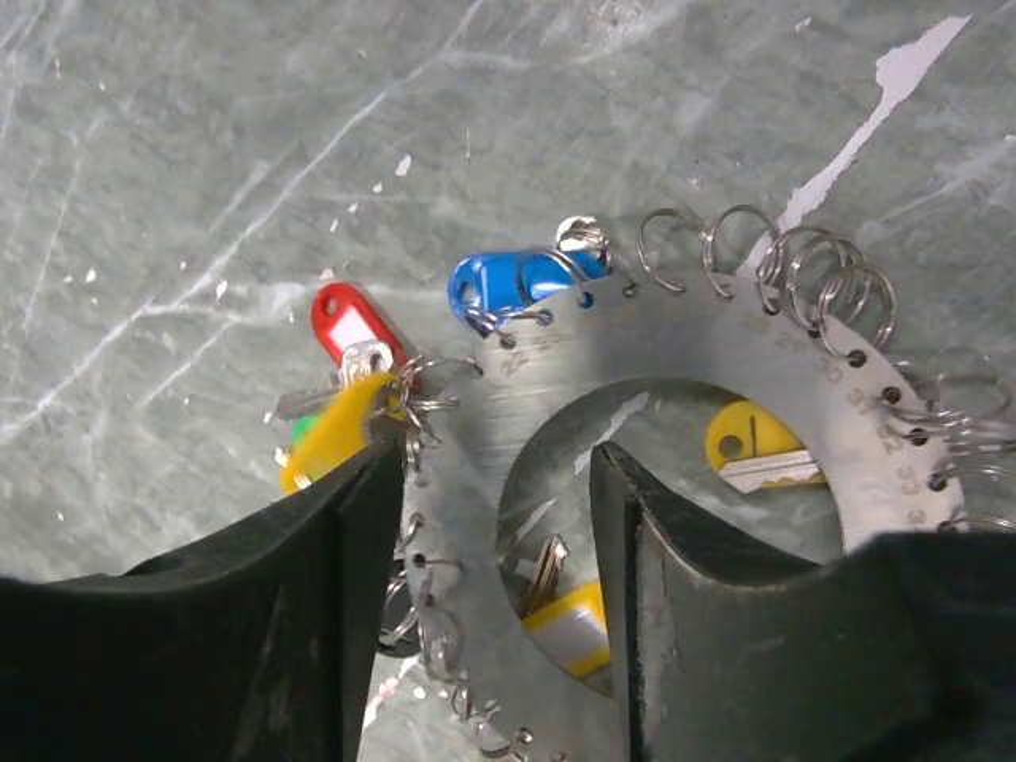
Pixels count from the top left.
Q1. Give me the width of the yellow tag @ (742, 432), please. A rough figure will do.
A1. about 0.02 meters

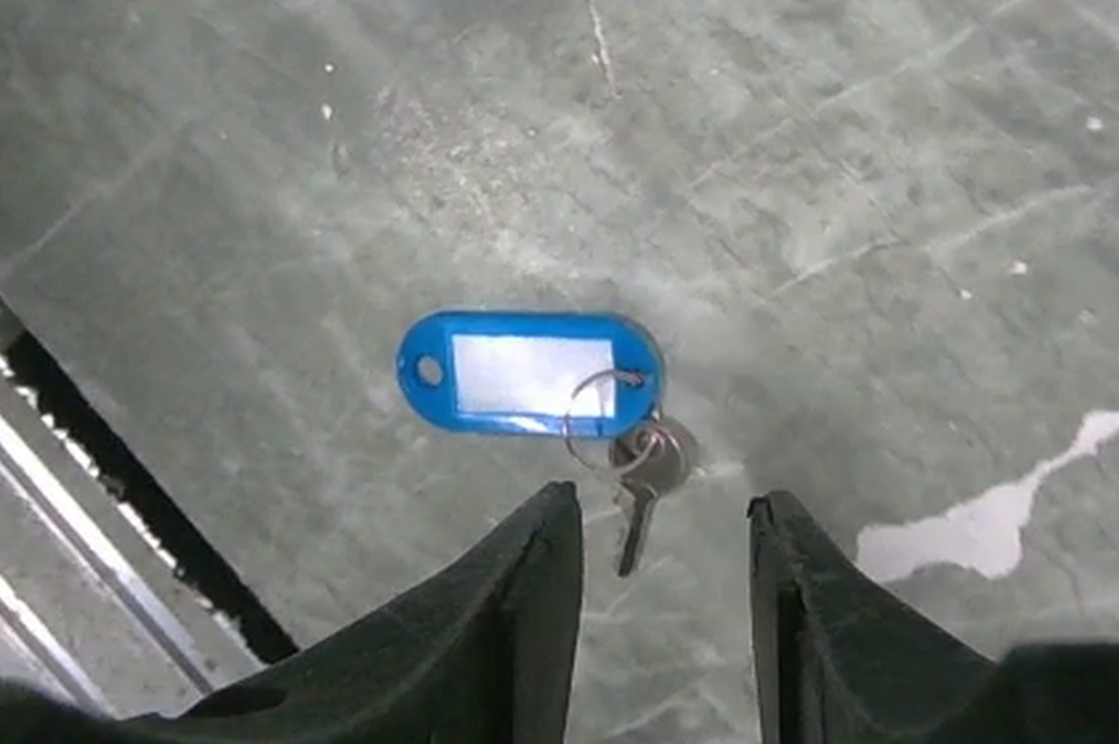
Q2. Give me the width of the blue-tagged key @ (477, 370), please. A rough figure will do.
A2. about 0.02 meters

